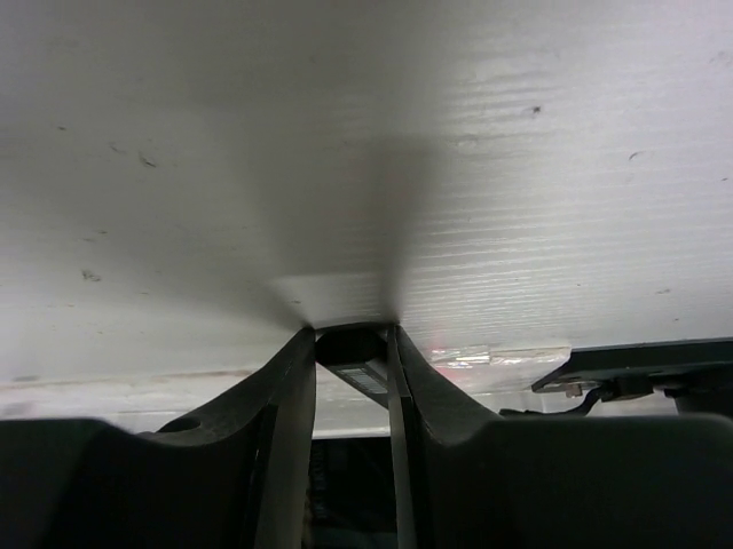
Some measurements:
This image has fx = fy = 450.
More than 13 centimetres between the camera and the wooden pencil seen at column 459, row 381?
I don't see a wooden pencil.
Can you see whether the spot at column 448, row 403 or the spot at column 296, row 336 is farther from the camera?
Farther: the spot at column 296, row 336
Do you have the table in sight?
yes
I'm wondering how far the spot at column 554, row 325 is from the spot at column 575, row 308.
approx 1.8 centimetres
